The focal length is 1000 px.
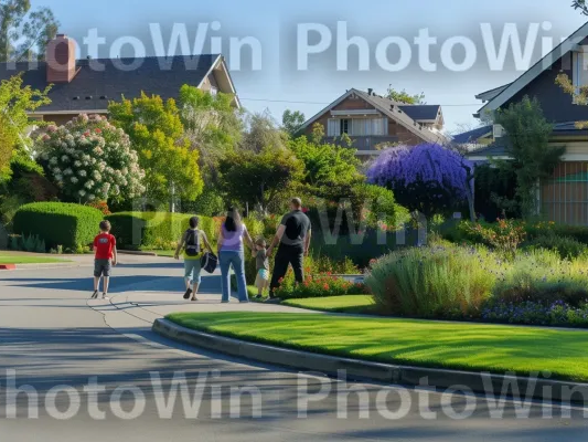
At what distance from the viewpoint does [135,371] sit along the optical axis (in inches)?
424

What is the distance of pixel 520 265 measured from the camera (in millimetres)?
17247

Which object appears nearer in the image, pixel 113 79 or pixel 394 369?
pixel 394 369

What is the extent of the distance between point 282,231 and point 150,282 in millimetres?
6767

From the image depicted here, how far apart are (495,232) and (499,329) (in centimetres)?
1014

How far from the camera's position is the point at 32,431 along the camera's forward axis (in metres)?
7.81

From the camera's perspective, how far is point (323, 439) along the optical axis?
7.73m

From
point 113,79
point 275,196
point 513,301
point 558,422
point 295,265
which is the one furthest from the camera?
point 113,79

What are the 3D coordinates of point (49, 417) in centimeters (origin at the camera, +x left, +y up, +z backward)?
(204, -163, -833)

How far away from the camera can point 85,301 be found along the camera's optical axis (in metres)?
19.8

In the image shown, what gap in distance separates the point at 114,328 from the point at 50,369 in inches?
169

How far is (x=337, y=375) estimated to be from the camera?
434 inches

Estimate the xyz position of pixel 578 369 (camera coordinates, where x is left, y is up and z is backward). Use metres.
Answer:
(-2.88, -1.50, -10.22)

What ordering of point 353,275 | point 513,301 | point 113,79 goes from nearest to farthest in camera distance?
point 513,301 < point 353,275 < point 113,79

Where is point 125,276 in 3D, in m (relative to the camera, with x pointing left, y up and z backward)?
(4.48, -1.48, -26.59)

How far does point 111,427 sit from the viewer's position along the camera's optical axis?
8018 millimetres

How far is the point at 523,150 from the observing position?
93.8 ft

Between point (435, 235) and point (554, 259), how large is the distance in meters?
5.88

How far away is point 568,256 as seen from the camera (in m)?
21.9

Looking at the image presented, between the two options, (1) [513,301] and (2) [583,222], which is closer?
(1) [513,301]

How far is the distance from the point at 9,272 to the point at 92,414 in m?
20.8

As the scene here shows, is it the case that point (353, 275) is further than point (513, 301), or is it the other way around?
point (353, 275)

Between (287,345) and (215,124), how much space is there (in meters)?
41.9
